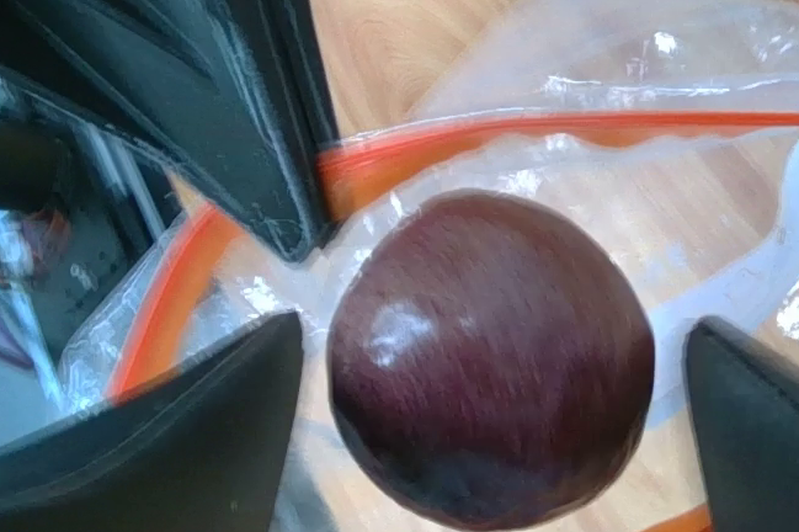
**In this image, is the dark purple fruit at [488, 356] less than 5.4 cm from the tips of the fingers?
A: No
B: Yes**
B

